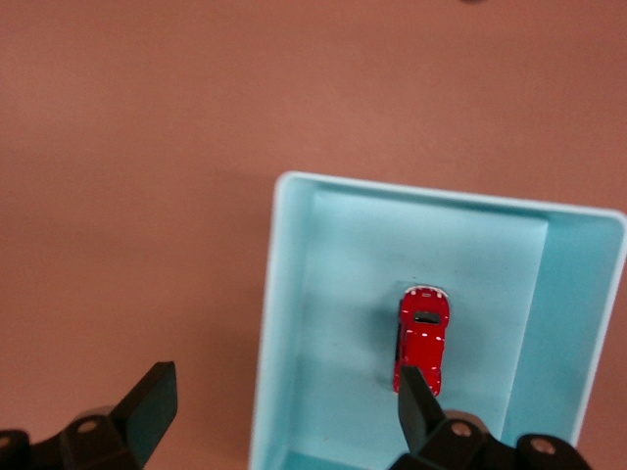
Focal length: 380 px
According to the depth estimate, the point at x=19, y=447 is 9.8 centimetres from the camera.
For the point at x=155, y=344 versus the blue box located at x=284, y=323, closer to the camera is the blue box located at x=284, y=323.
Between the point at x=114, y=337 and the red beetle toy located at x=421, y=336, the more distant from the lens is the point at x=114, y=337.
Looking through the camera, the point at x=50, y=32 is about 40.8 centimetres away.
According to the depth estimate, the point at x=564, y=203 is 34.3 centimetres from the camera.
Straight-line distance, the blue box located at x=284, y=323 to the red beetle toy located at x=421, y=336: 12.6 centimetres.
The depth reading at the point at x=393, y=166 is 36.5 centimetres.
